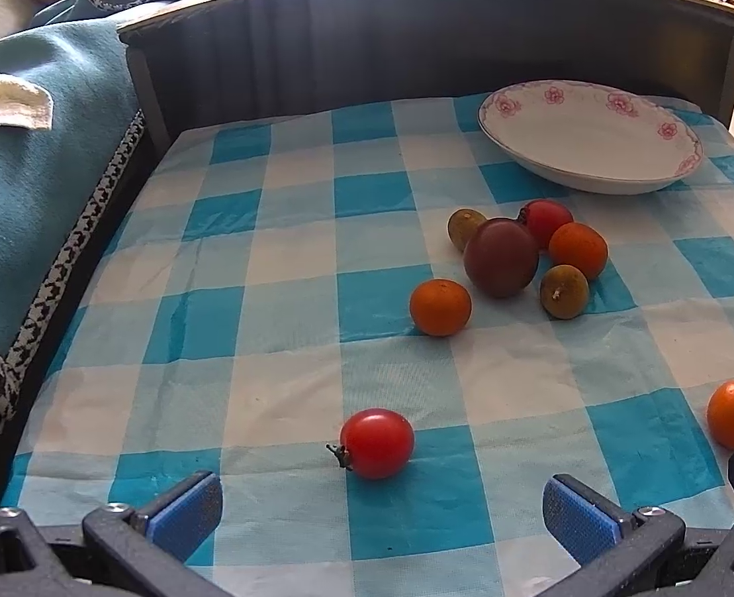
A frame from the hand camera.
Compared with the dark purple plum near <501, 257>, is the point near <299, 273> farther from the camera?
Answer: yes
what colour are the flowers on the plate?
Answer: the flowers on the plate are pink.
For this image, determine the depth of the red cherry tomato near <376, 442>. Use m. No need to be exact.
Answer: 0.18m
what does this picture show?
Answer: it shows some small round fruits and a plate on a checked tablecloth, with a gripper's two fingers at the bottom of the view.
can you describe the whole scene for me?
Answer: a surface is covered with a blue and white checked cloth, with a cluster of small round fruits near an empty white plate with a floral rim. a red tomato-like fruit sits by itself closer to the camera, and an orange one is partly cut off at the right edge. there's teal fabric off to the left, and two gripper fingers with blue pads poke in at the bottom.
